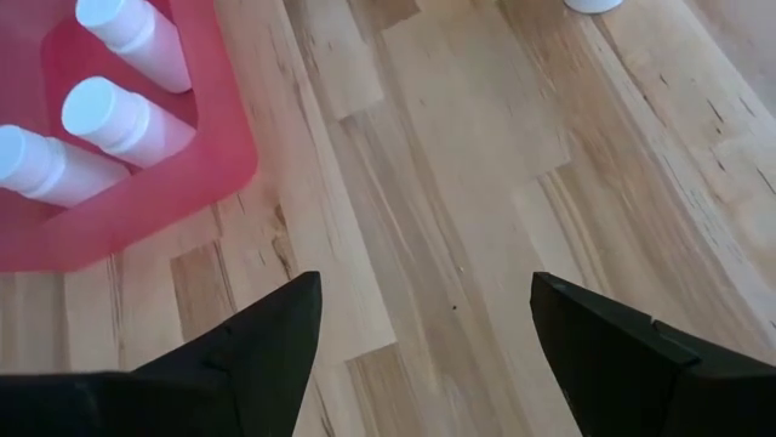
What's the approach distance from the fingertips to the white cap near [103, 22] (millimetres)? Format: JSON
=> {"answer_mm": 161}
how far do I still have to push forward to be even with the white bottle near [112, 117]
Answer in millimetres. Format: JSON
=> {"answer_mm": 126}
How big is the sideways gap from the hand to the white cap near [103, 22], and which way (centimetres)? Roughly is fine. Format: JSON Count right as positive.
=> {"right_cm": -18}
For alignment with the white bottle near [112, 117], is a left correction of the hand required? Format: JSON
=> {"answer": true}
